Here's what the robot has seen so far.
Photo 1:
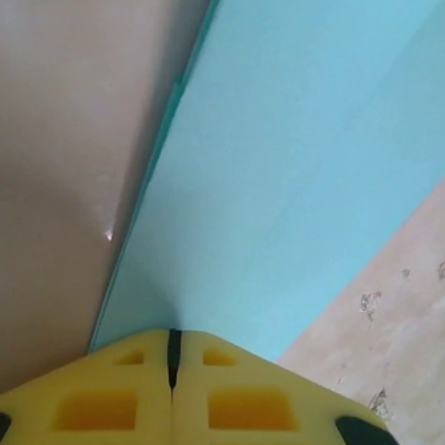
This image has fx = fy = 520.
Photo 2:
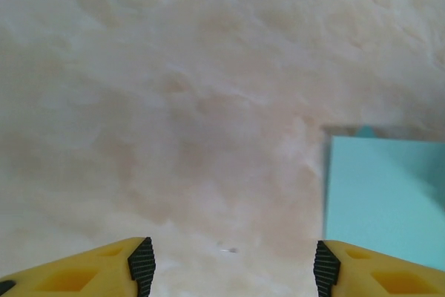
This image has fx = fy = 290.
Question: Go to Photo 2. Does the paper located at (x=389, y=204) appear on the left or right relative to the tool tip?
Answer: My answer: right.

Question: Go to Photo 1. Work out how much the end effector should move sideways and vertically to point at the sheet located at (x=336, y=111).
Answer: 3.2 centimetres right and 3.7 centimetres up, roughly.

